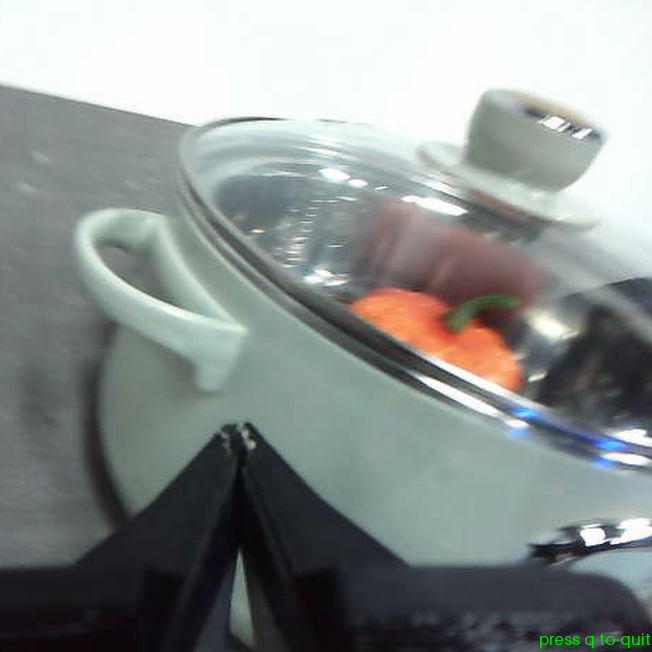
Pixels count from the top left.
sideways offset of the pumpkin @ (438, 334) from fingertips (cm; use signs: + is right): +8.8
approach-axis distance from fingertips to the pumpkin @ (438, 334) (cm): 14.3
